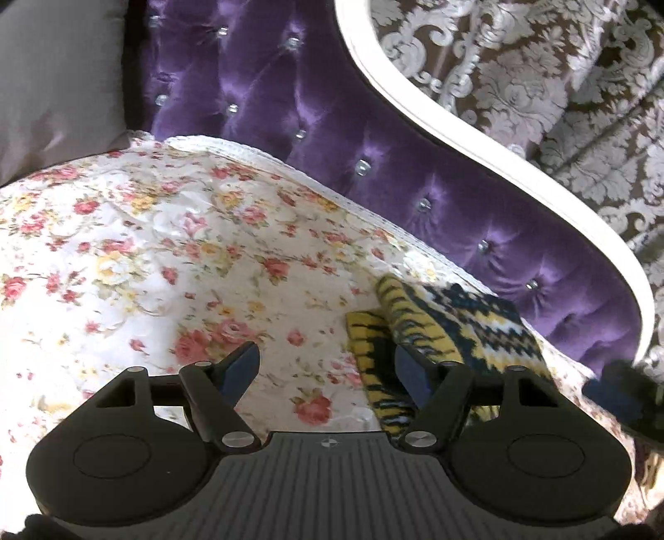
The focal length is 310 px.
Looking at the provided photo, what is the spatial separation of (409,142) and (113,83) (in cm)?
34.8

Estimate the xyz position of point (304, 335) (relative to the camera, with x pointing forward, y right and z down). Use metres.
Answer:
(0.218, -0.017, 0.041)

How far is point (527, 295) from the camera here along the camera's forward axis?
36.2 centimetres

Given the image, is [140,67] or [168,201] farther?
[140,67]

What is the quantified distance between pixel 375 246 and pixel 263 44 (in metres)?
0.283

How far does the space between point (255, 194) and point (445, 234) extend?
0.234 m

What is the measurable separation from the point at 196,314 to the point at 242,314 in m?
0.033

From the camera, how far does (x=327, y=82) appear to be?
322mm

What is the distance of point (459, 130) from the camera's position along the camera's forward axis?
335 mm

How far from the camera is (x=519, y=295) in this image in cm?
36.6

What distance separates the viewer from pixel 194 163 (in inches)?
11.73

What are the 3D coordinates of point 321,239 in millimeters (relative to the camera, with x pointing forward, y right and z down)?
(299, -7, -37)

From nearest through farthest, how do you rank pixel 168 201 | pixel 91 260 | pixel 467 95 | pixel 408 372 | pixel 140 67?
1. pixel 408 372
2. pixel 91 260
3. pixel 168 201
4. pixel 140 67
5. pixel 467 95

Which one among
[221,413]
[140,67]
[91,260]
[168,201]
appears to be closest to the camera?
[221,413]

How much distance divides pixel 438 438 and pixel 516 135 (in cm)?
41.1

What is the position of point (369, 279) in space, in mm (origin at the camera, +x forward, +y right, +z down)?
(292, 40, 1)

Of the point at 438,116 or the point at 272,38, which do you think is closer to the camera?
the point at 272,38

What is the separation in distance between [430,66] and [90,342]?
1.479 ft

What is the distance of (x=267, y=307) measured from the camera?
219 millimetres

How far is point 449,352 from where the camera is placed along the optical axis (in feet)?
0.626

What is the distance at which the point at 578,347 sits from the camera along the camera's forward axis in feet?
1.194

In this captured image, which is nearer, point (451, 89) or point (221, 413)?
point (221, 413)

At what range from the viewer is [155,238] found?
21.1cm
